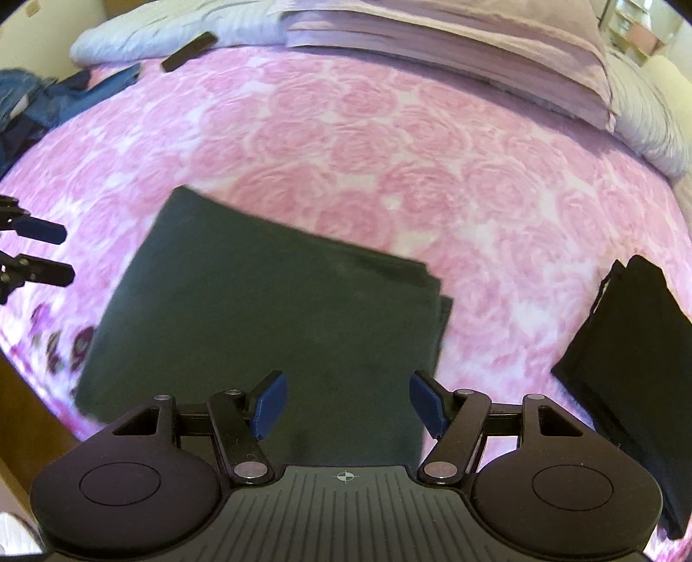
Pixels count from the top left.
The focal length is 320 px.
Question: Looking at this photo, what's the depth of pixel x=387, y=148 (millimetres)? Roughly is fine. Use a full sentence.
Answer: The camera sees pixel x=387, y=148 at a depth of 402 millimeters.

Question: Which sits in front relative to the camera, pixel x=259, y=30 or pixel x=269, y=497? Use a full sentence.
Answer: In this photo, of pixel x=259, y=30 and pixel x=269, y=497, the one closer to the camera is pixel x=269, y=497.

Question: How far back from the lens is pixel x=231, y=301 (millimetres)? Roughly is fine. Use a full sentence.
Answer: The distance between the camera and pixel x=231, y=301 comes out to 249 millimeters.

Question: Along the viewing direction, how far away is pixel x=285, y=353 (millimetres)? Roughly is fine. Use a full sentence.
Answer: In this image, the depth of pixel x=285, y=353 is roughly 233 millimeters.

